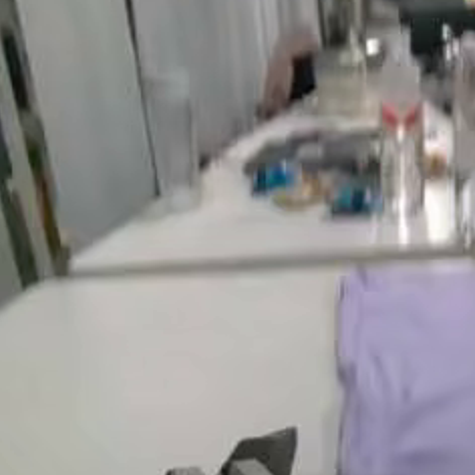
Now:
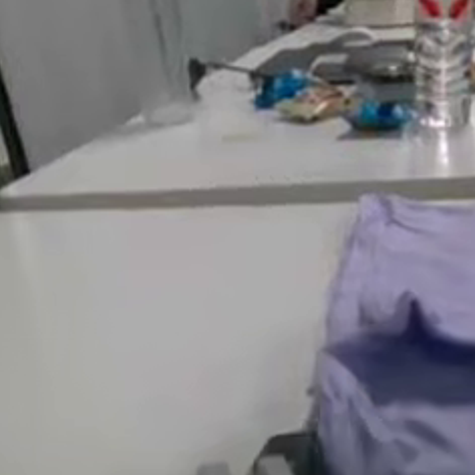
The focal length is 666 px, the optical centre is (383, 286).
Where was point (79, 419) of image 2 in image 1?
[179, 396]
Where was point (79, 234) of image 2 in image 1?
[140, 293]
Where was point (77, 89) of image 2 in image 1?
[74, 176]
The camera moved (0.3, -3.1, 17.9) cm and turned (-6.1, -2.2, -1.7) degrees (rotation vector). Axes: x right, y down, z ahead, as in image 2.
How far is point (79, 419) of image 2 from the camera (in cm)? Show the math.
Match in image 1: (179, 396)
Lens distortion: small
With the camera's turn undone = (179, 396) rotated by (6.1, 2.2, 1.7) degrees = (207, 318)
Shift in x = 207 − 79 = 128 px
Pixels from centre = 207 − 383 = -176 px
Depth = (focal length × move right − pixels from centre × move ahead) / shift = (666 × 0.3 − (-176) × 17.9) / 128 = (199.8 − (-3150.4)) / 128 = 3350.2 / 128 = 26.2 cm
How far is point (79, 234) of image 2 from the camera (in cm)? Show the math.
Match in image 1: (140, 293)
Lens distortion: small
With the camera's turn undone = (140, 293) rotated by (6.1, 2.2, 1.7) degrees = (168, 215)
Shift in x = 168 − 79 = 89 px
Pixels from centre = 168 − 383 = -215 px
Depth = (focal length × move right − pixels from centre × move ahead) / shift = (666 × 0.3 − (-215) × 17.9) / 89 = (199.8 − (-3848.5)) / 89 = 4048.3 / 89 = 45.5 cm
